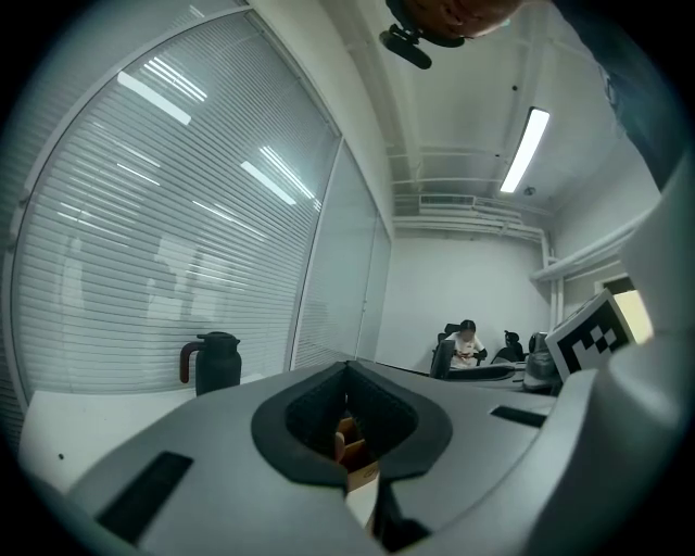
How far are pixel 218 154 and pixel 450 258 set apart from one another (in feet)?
10.22

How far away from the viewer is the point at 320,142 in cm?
84.2

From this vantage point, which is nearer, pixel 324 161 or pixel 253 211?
pixel 253 211

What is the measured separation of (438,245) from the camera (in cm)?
268.7

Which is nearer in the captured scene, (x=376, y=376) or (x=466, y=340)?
(x=376, y=376)

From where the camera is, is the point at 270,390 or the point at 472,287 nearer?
the point at 270,390

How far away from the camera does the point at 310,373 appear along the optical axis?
0.289 feet

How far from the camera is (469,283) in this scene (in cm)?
238.9

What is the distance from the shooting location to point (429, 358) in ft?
7.50

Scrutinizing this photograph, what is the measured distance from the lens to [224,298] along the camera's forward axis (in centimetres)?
48.6

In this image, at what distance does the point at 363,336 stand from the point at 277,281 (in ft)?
4.57

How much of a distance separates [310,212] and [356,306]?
39.53 inches

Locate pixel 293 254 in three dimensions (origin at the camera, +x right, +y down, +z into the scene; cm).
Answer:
(-26.6, -11.8, 77.9)

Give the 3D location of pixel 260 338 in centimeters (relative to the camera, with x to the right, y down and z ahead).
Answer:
(-37.6, 25.7, 63.2)

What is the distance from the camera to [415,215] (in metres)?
2.65

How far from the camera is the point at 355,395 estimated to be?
0.09 m

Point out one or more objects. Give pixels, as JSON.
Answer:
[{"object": "box", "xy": [350, 447]}]

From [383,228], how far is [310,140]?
5.544ft
